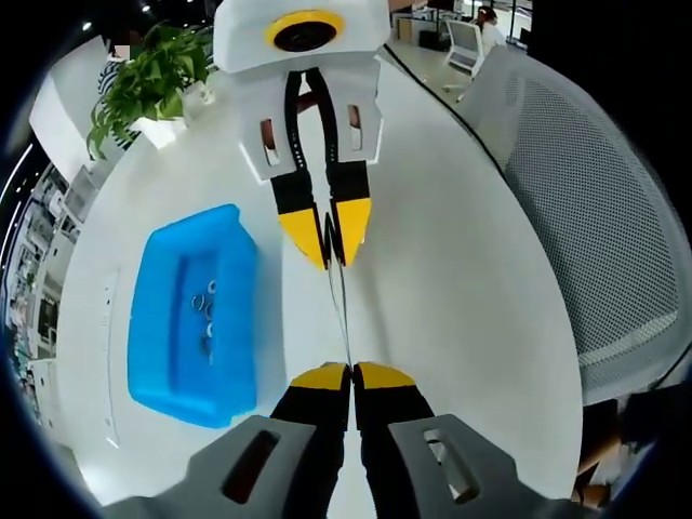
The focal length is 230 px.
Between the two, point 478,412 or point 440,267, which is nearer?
point 478,412

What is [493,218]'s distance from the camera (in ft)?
0.63

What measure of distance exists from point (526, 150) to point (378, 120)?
22.6cm

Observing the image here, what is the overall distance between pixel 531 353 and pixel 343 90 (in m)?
0.23

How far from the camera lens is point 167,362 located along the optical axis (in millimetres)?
151

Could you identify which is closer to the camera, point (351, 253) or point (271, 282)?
point (351, 253)

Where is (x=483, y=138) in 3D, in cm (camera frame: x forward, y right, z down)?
(25.4, 19.2, -17.4)

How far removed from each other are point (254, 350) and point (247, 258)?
7.6 cm

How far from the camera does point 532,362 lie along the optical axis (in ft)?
0.42

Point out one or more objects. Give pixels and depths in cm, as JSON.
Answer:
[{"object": "tweezers", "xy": [343, 314], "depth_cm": 16.8}]

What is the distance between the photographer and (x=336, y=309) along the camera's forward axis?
17.0 centimetres

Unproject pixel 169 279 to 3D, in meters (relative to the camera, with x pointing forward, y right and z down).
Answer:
(0.185, -0.192, 0.020)

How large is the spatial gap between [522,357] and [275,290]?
8.41 inches

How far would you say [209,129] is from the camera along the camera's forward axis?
1.229 ft

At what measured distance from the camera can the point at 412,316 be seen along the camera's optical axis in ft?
0.53

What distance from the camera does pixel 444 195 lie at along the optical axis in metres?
0.21

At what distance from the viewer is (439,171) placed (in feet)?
0.74
